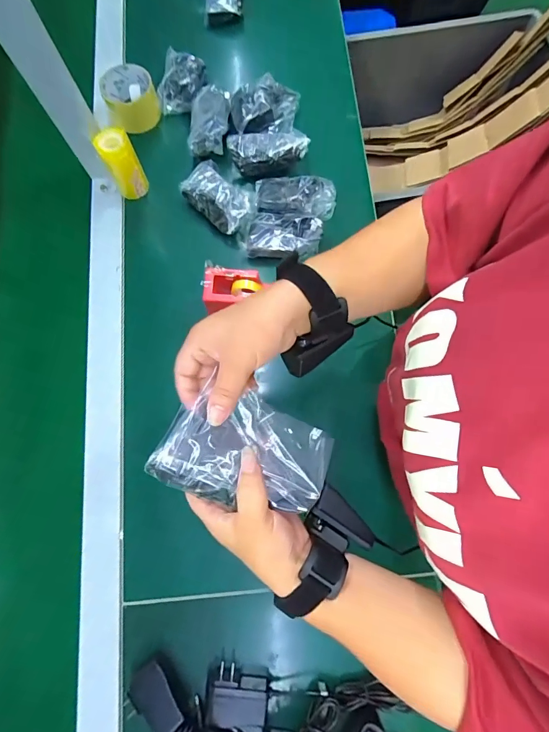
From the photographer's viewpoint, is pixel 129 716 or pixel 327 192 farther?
pixel 327 192

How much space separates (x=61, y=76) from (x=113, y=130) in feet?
0.255

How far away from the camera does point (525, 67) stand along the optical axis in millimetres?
786

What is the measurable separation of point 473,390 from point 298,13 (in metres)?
1.143

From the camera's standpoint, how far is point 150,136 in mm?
645

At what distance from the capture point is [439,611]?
309 millimetres

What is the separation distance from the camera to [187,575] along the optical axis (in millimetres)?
509

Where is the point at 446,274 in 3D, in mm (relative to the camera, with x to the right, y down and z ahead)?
(138, -73, 305)

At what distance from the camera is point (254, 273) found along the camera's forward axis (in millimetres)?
501

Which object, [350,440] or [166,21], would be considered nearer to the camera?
[350,440]

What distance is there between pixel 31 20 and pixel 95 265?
0.284 m

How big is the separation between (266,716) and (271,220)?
0.642 m

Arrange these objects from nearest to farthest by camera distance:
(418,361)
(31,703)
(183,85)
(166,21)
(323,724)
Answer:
(418,361)
(323,724)
(31,703)
(183,85)
(166,21)

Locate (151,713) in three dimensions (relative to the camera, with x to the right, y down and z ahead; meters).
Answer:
(-0.138, 0.391, 0.427)

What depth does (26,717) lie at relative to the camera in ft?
1.722

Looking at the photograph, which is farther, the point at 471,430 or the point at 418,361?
the point at 418,361

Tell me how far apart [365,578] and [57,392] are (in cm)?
50.4

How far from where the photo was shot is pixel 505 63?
2.575 ft

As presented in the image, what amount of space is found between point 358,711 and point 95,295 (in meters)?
0.642

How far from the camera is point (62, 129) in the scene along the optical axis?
1.732ft

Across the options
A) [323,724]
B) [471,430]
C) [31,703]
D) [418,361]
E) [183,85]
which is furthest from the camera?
[183,85]

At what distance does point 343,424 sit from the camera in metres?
0.576

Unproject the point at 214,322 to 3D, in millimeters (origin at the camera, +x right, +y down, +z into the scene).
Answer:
(-46, -33, 292)
